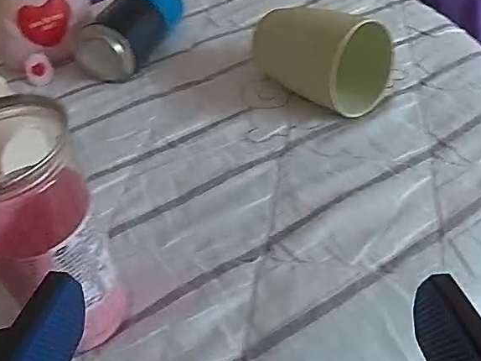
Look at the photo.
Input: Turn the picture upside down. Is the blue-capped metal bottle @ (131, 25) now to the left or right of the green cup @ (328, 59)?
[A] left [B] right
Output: B
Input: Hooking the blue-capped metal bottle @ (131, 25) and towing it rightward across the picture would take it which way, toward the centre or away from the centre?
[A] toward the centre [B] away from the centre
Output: A
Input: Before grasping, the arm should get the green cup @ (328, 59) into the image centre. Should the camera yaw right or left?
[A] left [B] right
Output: B
